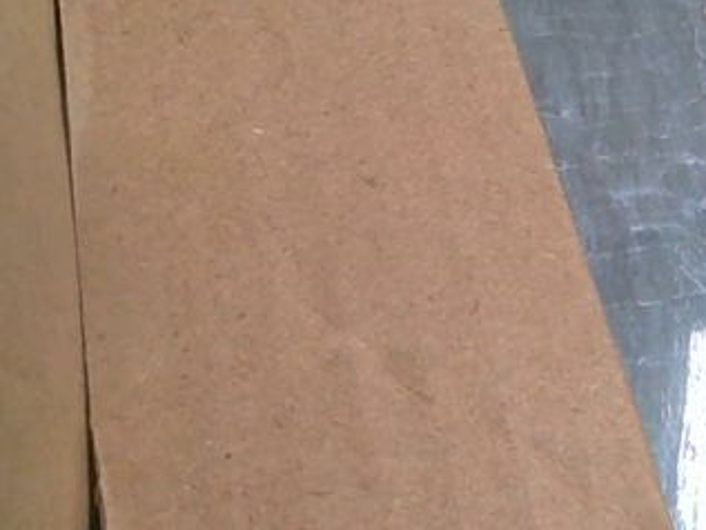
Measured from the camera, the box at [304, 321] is 3.2 inches away.
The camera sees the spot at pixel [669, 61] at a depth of 12.6 inches.
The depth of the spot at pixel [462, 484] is 2.9 inches.
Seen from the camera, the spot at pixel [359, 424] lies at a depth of 3.0 inches.
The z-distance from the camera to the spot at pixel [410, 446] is 3.0 inches.
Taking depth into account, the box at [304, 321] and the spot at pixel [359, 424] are 0.4 inches apart.
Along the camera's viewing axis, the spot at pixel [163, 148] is 3.5 inches out.
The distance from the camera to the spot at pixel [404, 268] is 3.3 inches.
